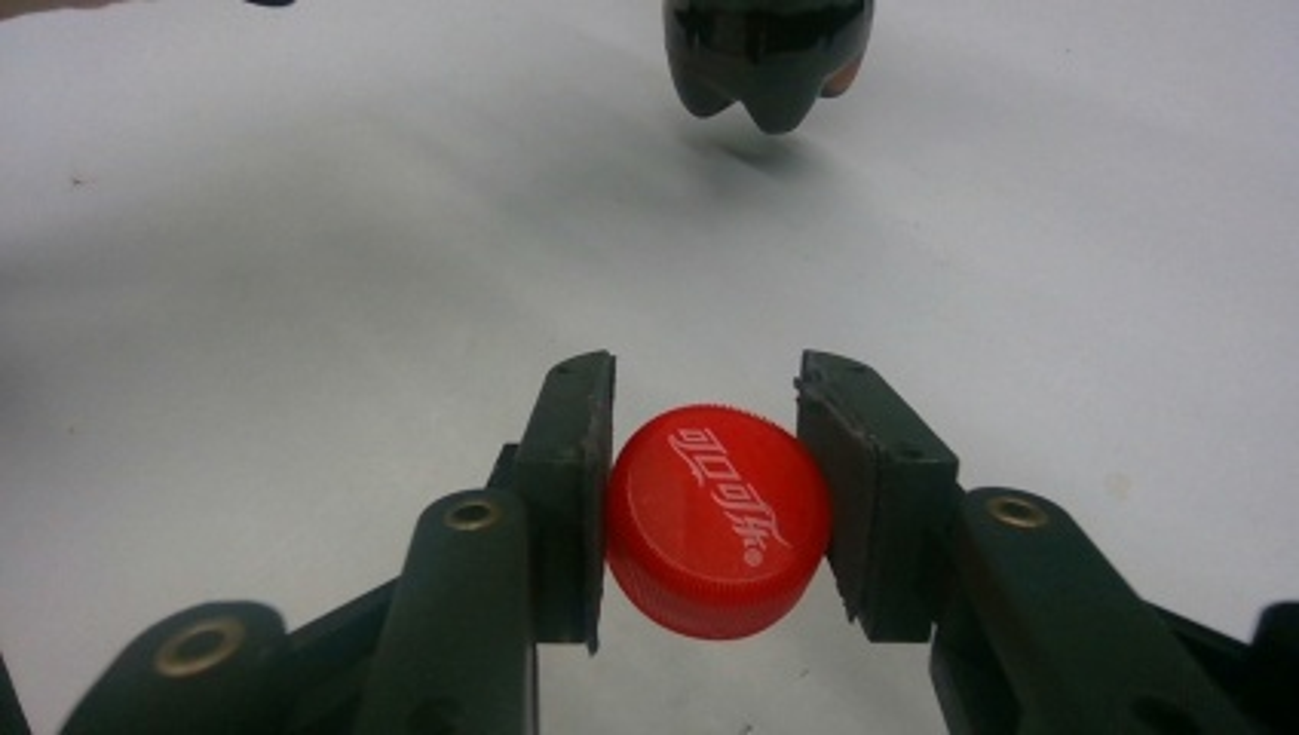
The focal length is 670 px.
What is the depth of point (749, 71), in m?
0.190
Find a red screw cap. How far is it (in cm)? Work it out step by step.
Pixel: (715, 519)
Opposite edges: (718, 405), (718, 638)
Size in pixels = 638 - 405 = 233 px
Actual size ≈ 2.9 cm
Depth = focal length · actual size / size in pixels = 670 · 2.9 / 233 = 8.3 cm
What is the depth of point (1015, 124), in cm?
23.9
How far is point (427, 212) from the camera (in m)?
0.250
